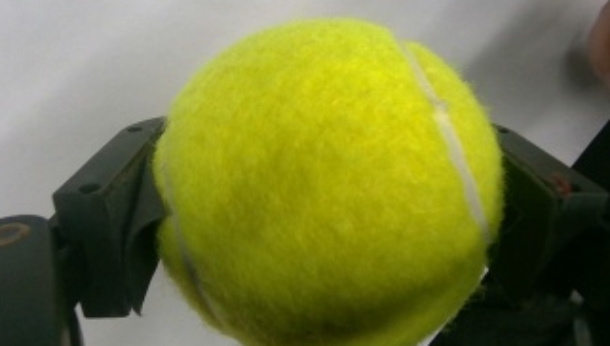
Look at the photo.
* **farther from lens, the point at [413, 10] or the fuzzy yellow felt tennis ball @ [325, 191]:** The point at [413, 10]
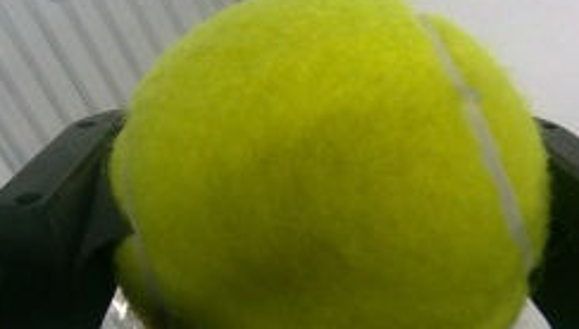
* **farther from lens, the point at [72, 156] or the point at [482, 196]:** The point at [72, 156]
